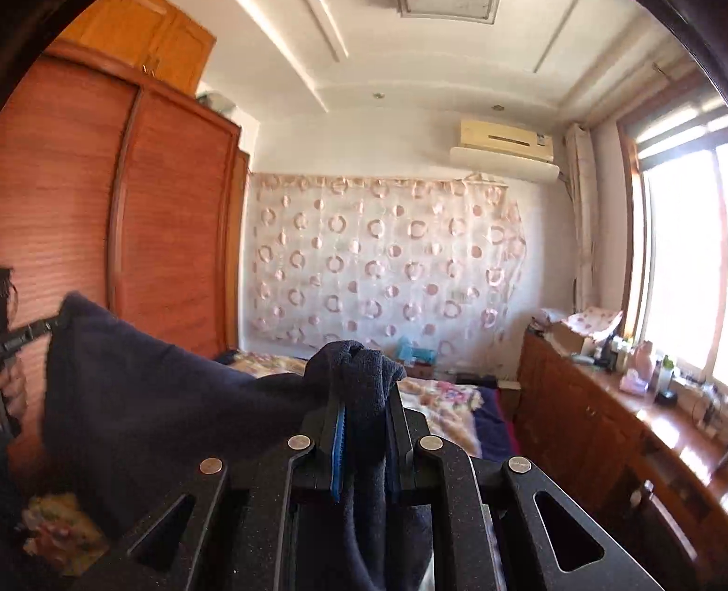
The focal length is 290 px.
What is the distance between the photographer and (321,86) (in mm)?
1900

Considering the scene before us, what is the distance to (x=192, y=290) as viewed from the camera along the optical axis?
123.1 cm

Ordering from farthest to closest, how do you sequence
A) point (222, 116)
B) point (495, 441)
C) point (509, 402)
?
point (509, 402) → point (222, 116) → point (495, 441)

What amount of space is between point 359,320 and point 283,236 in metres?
0.963

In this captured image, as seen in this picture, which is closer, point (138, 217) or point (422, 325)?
point (138, 217)

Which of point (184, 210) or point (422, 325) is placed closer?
point (184, 210)

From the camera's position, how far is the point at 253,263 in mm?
2448

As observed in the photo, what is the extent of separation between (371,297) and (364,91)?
1732mm

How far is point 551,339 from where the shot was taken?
1.621 meters

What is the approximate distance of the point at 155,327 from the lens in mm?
990

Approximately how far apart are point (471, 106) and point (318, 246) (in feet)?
5.789

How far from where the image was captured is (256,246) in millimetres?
2428

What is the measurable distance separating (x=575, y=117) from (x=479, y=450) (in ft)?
8.192

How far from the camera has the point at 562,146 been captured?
1.830 m

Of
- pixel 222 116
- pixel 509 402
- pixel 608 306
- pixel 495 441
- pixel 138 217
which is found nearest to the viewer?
pixel 138 217

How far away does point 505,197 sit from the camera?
204.2cm

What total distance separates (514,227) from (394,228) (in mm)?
970

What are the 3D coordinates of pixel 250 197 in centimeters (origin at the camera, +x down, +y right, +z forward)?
(-90.7, -102.8, 240.0)

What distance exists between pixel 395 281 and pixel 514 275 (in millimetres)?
960

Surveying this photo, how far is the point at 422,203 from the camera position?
2168 mm

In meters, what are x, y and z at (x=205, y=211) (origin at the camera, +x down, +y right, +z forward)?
(-0.432, -0.791, 1.260)

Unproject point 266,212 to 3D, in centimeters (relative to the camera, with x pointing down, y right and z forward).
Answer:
(-74.0, -84.9, 238.3)
